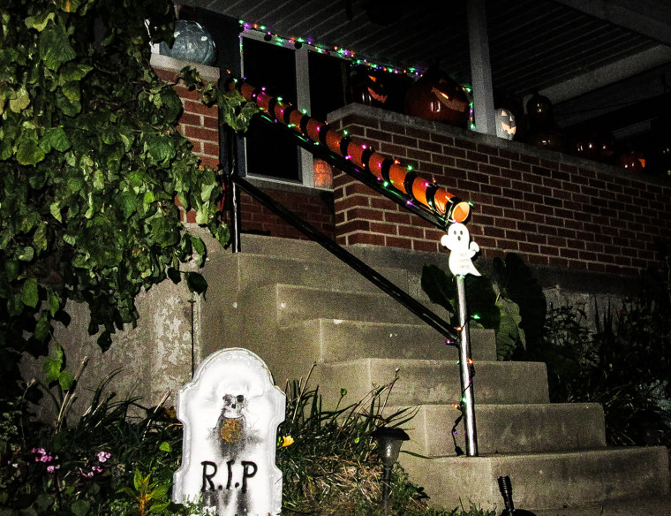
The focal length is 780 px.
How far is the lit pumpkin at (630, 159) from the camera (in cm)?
724.6
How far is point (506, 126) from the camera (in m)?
6.285
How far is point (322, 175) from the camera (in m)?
7.117
